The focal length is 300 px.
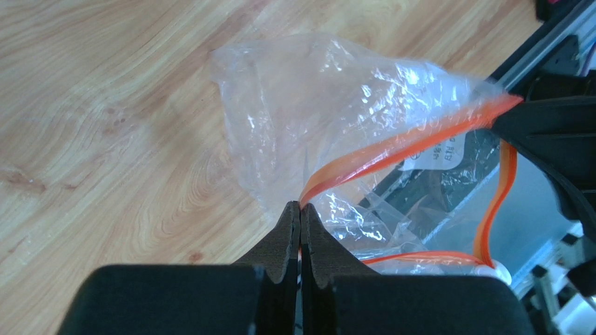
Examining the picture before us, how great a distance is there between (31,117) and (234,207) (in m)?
0.19

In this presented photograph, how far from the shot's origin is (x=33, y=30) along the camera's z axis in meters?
0.22

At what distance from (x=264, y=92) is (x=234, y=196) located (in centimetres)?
11.7

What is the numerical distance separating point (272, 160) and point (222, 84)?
0.10 metres

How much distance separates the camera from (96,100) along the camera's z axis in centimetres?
24.9

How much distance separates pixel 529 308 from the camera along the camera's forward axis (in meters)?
0.81

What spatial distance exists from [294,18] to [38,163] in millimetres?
258

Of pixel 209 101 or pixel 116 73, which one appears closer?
pixel 116 73

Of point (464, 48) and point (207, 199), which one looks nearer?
point (207, 199)

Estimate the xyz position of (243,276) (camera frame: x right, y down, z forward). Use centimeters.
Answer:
(-0.6, 1.1, 3.3)

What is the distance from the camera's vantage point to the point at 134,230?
0.30m

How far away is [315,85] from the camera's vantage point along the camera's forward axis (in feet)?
1.06

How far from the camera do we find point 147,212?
30.1cm

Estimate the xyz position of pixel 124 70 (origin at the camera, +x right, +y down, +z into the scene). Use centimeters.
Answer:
(-14.8, -8.3, 24.9)

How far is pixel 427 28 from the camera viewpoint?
35.5 centimetres

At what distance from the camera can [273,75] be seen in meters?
0.30

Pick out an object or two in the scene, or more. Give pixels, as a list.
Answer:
- zipper strip [392,150]

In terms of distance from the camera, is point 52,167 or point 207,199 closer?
point 52,167
